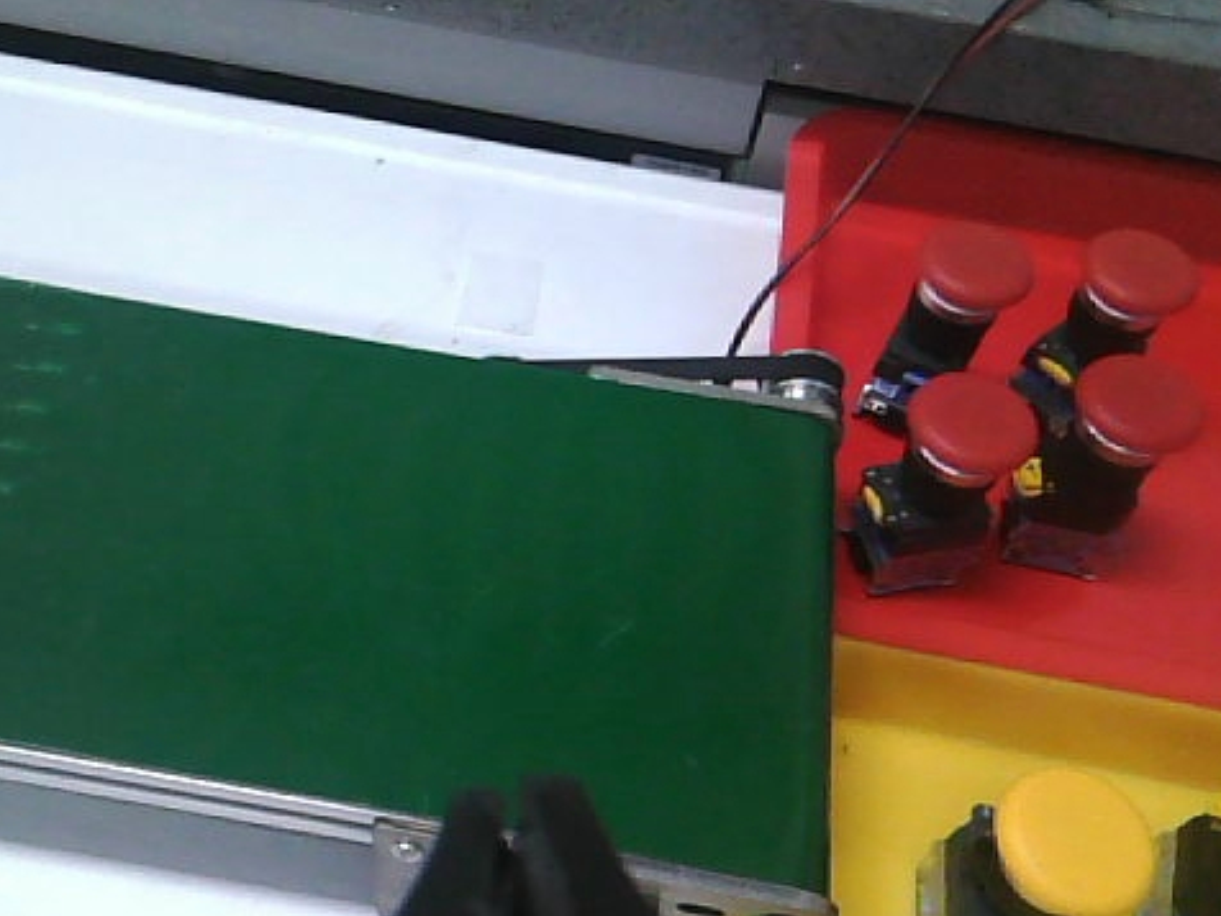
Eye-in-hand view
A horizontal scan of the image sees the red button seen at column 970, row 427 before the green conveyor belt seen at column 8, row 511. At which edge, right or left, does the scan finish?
left
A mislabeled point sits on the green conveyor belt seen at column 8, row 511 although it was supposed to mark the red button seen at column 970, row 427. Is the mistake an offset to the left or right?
left
